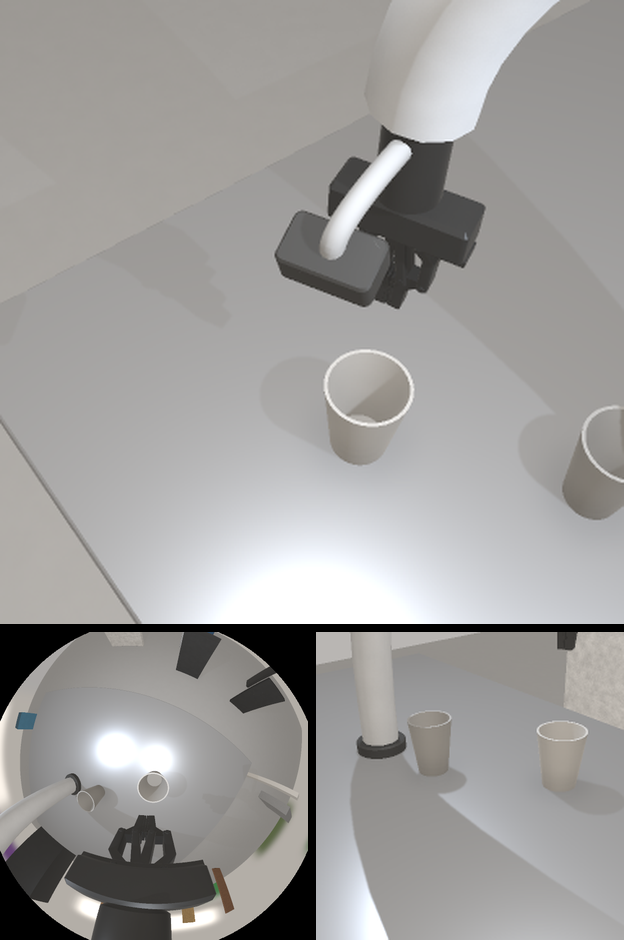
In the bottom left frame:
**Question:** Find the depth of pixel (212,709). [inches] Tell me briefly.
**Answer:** Pixel (212,709) sits 37.8 inches from the camera.

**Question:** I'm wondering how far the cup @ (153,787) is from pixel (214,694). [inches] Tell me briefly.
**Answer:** The vector from pixel (214,694) to the cup @ (153,787) has a length of 64.8 inches.

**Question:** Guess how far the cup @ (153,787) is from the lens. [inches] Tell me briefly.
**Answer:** The cup @ (153,787) lies at roughly 12.7 inches from the camera.

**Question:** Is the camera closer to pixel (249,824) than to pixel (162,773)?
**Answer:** no

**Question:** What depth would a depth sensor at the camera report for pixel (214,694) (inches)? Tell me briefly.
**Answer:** Looking through the camera, pixel (214,694) is about 34.0 inches away.

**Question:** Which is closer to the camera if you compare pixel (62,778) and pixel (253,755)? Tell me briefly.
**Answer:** Depth-wise, of pixel (62,778) and pixel (253,755), the nearer is pixel (62,778).

